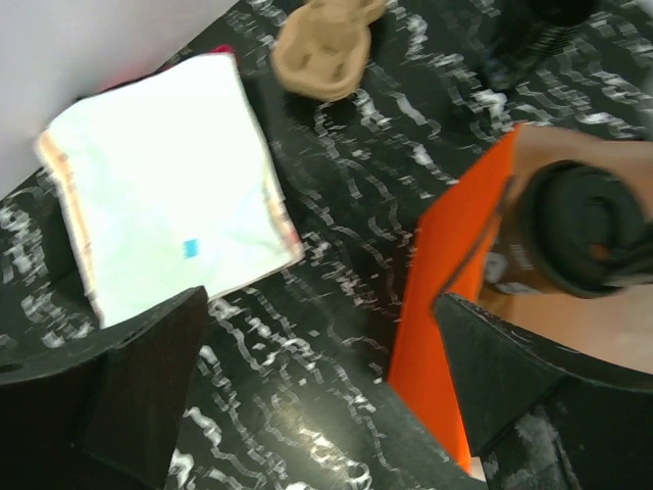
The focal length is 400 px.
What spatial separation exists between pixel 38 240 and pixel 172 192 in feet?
0.674

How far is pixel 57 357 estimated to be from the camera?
0.081 meters

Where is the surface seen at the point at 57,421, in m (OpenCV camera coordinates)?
(-0.046, 0.029, 0.067)

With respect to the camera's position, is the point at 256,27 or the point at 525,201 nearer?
the point at 525,201

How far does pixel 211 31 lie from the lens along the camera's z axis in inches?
21.87

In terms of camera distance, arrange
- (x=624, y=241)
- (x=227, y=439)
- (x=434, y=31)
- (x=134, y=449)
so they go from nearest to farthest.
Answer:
(x=134, y=449), (x=624, y=241), (x=227, y=439), (x=434, y=31)

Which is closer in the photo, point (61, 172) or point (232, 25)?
point (61, 172)

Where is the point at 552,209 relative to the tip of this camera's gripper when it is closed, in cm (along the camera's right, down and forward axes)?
(13.4, -4.2, 8.2)

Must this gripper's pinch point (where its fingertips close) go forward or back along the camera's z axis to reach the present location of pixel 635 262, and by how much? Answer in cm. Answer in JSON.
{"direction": "forward", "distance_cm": 5.1}

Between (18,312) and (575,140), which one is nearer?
(575,140)

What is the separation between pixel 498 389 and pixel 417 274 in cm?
35.4

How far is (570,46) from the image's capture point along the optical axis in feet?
1.775

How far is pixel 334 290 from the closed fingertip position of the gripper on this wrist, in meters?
0.349

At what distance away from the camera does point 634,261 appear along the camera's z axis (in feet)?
0.660

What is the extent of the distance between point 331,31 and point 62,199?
0.411m

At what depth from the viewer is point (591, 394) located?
6.5 cm

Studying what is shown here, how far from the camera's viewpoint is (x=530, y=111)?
52.8 cm

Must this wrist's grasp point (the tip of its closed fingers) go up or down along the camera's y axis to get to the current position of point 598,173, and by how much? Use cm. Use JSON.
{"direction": "up", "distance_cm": 6.5}

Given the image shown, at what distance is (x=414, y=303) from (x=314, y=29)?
1.186ft

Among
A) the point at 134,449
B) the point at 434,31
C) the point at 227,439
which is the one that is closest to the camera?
the point at 134,449

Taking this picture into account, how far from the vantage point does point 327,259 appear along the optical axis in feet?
1.648

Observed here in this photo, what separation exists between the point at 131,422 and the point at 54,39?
483 mm

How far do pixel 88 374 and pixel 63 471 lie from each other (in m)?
0.017

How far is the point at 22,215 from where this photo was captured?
0.519 m

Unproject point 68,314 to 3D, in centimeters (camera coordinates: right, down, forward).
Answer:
(-32.7, 8.4, 49.8)

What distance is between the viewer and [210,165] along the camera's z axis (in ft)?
1.548

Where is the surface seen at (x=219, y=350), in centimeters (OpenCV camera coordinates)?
(-13.3, 12.5, 48.7)
